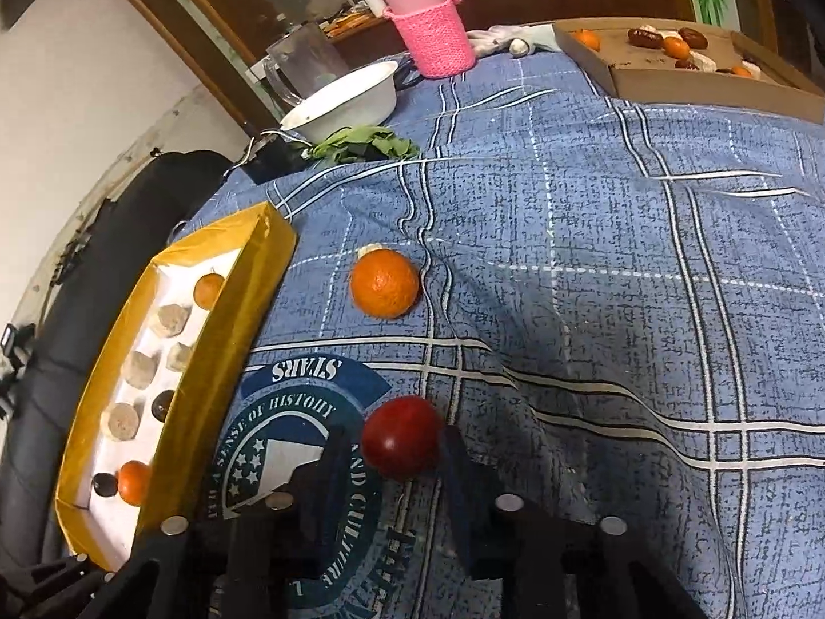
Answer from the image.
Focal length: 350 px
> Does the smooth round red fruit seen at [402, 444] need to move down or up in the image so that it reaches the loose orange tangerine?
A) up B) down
A) up
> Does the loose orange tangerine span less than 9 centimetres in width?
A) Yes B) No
A) Yes
